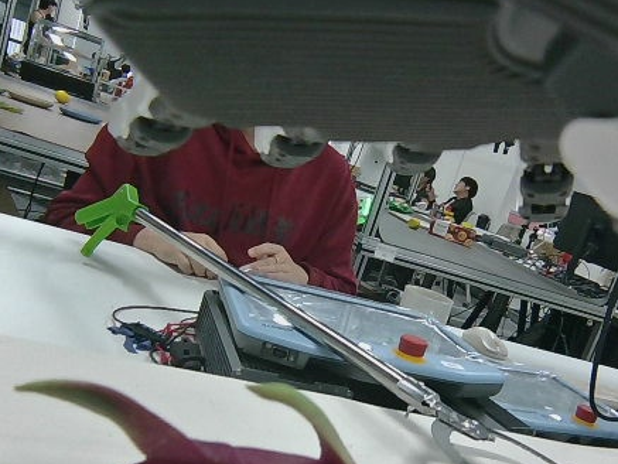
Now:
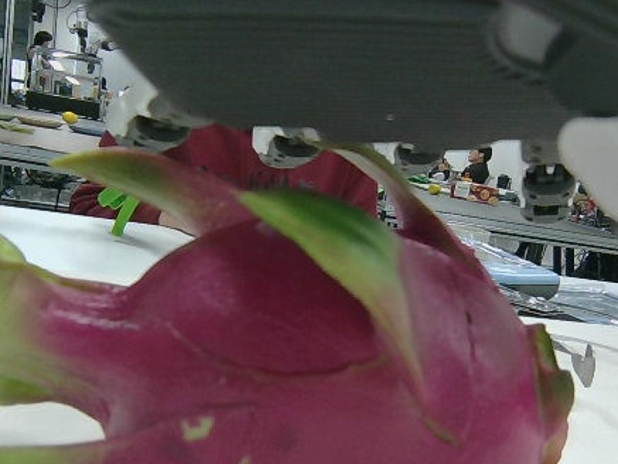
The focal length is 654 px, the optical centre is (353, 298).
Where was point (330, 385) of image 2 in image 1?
out of view
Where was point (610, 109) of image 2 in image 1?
on the gripper
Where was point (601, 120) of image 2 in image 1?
on the gripper
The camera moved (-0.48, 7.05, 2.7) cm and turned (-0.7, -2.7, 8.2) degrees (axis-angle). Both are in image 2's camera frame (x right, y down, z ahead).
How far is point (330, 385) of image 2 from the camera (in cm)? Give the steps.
Match in image 1: out of view, so can't triangulate
Depth by eye ~ 12.2 cm
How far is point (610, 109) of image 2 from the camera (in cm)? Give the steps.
Match in image 1: it moves with the camera, so can't triangulate
Depth by eye ~ 7.3 cm
